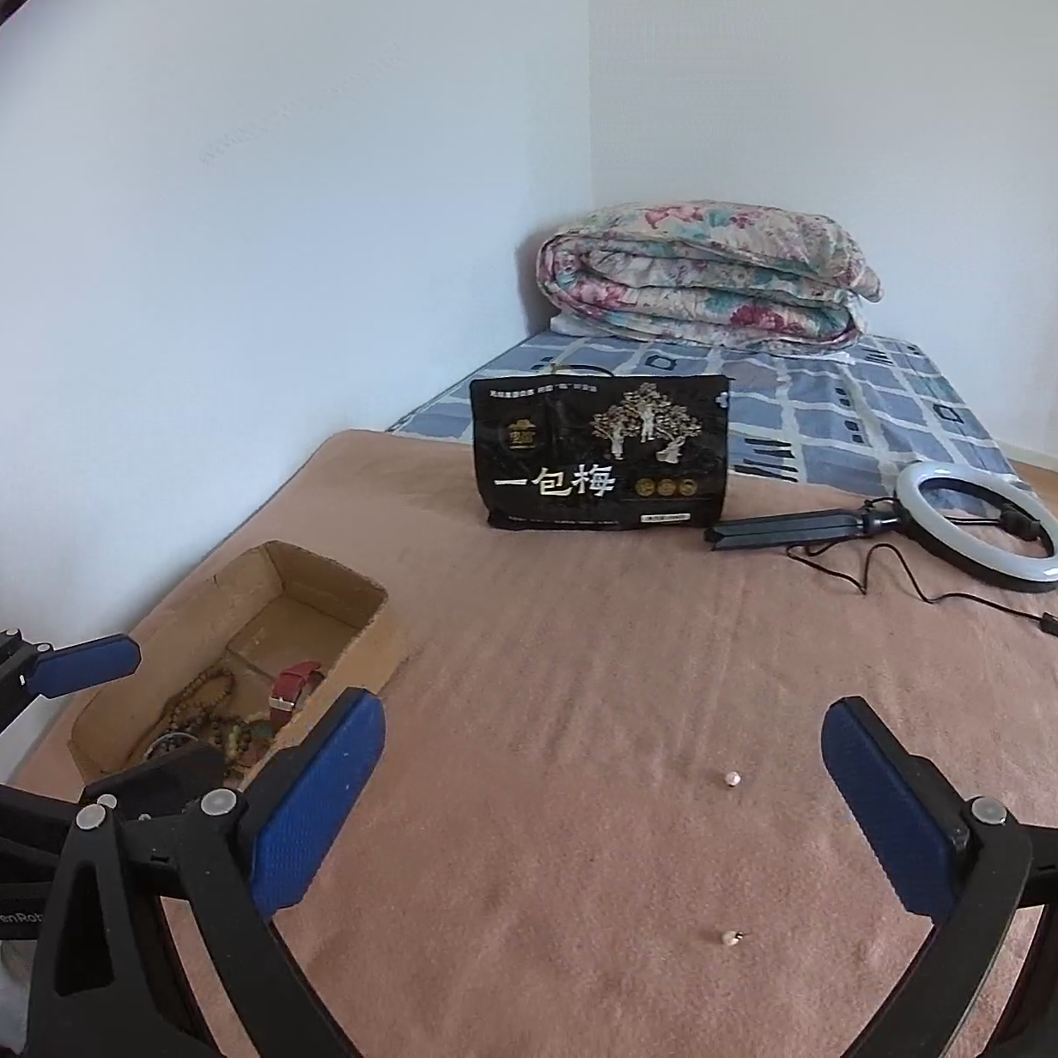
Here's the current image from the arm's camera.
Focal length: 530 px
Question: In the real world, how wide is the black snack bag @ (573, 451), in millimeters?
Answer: I'd say 146 mm.

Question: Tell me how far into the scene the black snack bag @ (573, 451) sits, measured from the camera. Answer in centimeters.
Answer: Maybe 48.2 cm.

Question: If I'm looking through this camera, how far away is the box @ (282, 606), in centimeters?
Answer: Roughly 41.1 cm.

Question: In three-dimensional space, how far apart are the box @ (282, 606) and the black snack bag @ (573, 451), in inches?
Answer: Around 12.0 in, point to point.

